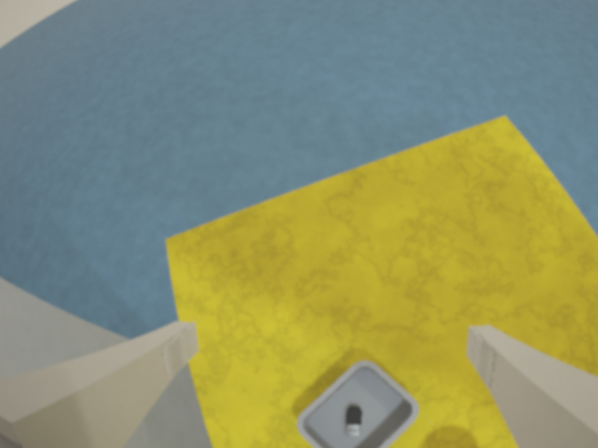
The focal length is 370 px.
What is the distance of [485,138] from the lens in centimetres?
47.7

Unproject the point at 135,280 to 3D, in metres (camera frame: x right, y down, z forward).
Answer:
(-0.594, 0.209, 1.234)

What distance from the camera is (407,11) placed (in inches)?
68.29

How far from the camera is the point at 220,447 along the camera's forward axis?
1.161 feet

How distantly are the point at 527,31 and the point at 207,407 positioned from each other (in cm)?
217.0

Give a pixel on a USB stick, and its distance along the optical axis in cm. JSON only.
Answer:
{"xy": [353, 420], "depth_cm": 33.6}

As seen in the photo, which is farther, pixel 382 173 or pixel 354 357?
pixel 382 173

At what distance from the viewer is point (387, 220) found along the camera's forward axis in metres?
0.45

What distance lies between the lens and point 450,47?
1.53m

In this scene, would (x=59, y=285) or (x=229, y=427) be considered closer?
(x=229, y=427)

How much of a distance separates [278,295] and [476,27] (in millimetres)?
1887

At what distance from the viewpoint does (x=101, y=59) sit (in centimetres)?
207.5

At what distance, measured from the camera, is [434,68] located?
1473mm

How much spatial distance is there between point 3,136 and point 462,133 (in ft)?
9.06

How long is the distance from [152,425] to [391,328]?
25.71 inches

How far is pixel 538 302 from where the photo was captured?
358 mm

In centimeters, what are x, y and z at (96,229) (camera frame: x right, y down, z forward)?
(-84.6, 3.7, 137.8)

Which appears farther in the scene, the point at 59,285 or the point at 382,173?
the point at 59,285
